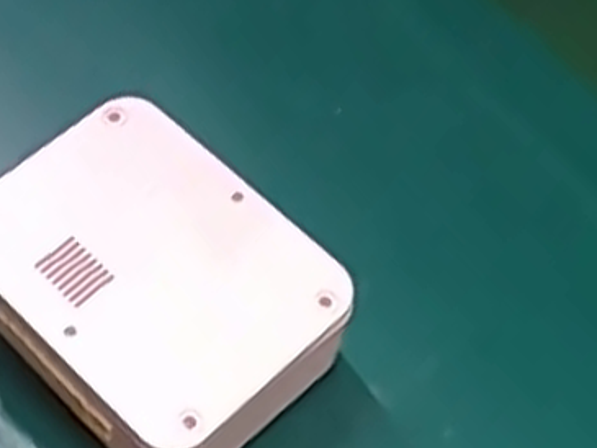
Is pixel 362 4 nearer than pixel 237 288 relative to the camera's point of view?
No

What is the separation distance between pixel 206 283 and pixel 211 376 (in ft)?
0.119

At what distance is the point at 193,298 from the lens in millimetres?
424

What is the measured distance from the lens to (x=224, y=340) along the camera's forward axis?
1.362 ft

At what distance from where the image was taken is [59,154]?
1.470 feet

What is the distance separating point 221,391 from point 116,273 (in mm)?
59

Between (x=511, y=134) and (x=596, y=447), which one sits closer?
(x=596, y=447)

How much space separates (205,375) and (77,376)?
45 millimetres

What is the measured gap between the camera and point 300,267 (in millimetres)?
433

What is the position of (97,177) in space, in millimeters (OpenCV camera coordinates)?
(-75, -17, 444)

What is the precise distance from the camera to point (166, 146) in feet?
1.488

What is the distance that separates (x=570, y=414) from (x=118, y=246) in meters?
0.179

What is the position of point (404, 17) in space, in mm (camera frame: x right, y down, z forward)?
(52, -102, 596)

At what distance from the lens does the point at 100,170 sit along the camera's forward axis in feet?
1.462

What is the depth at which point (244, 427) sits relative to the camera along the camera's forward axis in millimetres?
430

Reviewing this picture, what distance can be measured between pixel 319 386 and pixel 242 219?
0.072 metres

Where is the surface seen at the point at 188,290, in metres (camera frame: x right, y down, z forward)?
(-0.039, 0.024, 0.426)

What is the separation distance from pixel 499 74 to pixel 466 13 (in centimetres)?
5.1

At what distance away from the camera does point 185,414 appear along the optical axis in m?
0.402

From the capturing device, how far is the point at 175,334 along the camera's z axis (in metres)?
0.415

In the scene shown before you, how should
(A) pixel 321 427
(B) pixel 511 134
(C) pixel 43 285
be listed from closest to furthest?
(C) pixel 43 285 → (A) pixel 321 427 → (B) pixel 511 134

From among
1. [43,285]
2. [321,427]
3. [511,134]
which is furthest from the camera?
[511,134]
